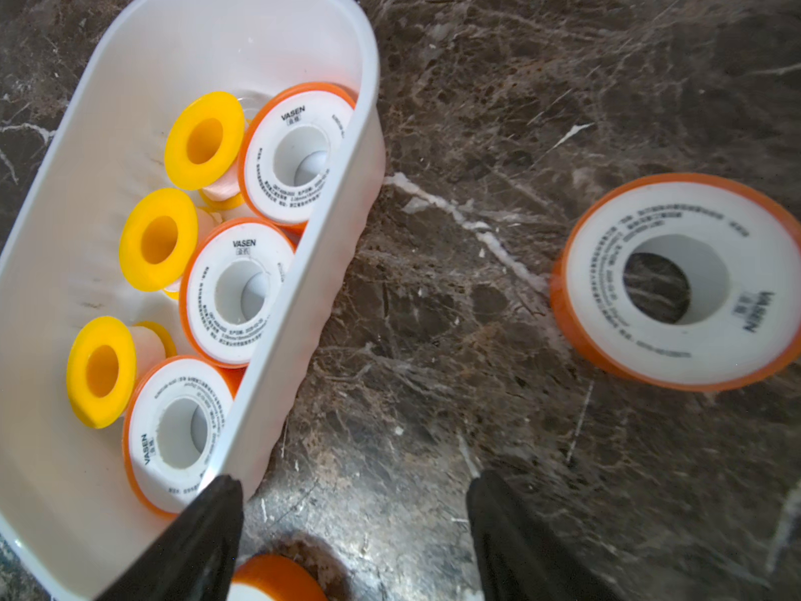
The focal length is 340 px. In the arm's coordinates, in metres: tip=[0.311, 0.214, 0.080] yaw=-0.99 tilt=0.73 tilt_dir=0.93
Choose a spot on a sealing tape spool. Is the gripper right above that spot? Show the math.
Sealing tape spool: pixel (738, 245)
Spot straight below the gripper: (399, 445)
Error right in the image ~ 0.123 m
Error up in the image ~ 0.070 m
Image right, in the arm's axes = (cos(yaw), sin(yaw)) = (cos(-0.99), sin(-0.99)) = (0.549, -0.836)
Image up, in the arm's axes = (-sin(yaw), cos(yaw)) = (0.836, 0.549)
Move = error right * image right + error up * image up = 0.123 * (0.549, -0.836) + 0.070 * (0.836, 0.549) = (0.126, -0.064) m
Goal = tip + move = (0.311, 0.214) + (0.126, -0.064) = (0.437, 0.150) m
Distance to move = sqrt(0.126**2 + (-0.064)**2) = 0.141 m
Lined up (within 0.02 m)? 0.141 >= 0.02, so no
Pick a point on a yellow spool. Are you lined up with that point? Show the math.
Yellow spool: pixel (114, 353)
Spot straight below the gripper: (399, 445)
Error right in the image ~ -0.166 m
Error up in the image ~ 0.041 m
Image right, in the arm's axes = (cos(yaw), sin(yaw)) = (cos(-0.99), sin(-0.99)) = (0.549, -0.836)
Image up, in the arm's axes = (-sin(yaw), cos(yaw)) = (0.836, 0.549)
Move = error right * image right + error up * image up = -0.166 * (0.549, -0.836) + 0.041 * (0.836, 0.549) = (-0.057, 0.161) m
Goal = tip + move = (0.311, 0.214) + (-0.057, 0.161) = (0.254, 0.375) m
Distance to move = sqrt((-0.057)**2 + 0.161**2) = 0.171 m
Lined up (within 0.02 m)? 0.171 >= 0.02, so no
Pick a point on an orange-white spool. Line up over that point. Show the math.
Orange-white spool: pixel (271, 577)
Spot straight below the gripper: (399, 445)
Error right in the image ~ -0.057 m
Error up in the image ~ -0.054 m
Image right, in the arm's axes = (cos(yaw), sin(yaw)) = (cos(-0.99), sin(-0.99)) = (0.549, -0.836)
Image up, in the arm's axes = (-sin(yaw), cos(yaw)) = (0.836, 0.549)
Move = error right * image right + error up * image up = -0.057 * (0.549, -0.836) + (-0.054) * (0.836, 0.549) = (-0.076, 0.018) m
Goal = tip + move = (0.311, 0.214) + (-0.076, 0.018) = (0.235, 0.232) m
Distance to move = sqrt((-0.076)**2 + 0.018**2) = 0.078 m
Lined up before moving (within 0.02 m)? 0.078 >= 0.02, so no
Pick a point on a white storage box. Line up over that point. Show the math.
White storage box: pixel (41, 468)
Spot straight below the gripper: (399, 445)
Error right in the image ~ -0.173 m
Error up in the image ~ -0.013 m
Image right, in the arm's axes = (cos(yaw), sin(yaw)) = (cos(-0.99), sin(-0.99)) = (0.549, -0.836)
Image up, in the arm's axes = (-sin(yaw), cos(yaw)) = (0.836, 0.549)
Move = error right * image right + error up * image up = -0.173 * (0.549, -0.836) + (-0.013) * (0.836, 0.549) = (-0.106, 0.137) m
Goal = tip + move = (0.311, 0.214) + (-0.106, 0.137) = (0.205, 0.351) m
Distance to move = sqrt((-0.106)**2 + 0.137**2) = 0.173 m
Lined up before moving (within 0.02 m)? 0.173 >= 0.02, so no
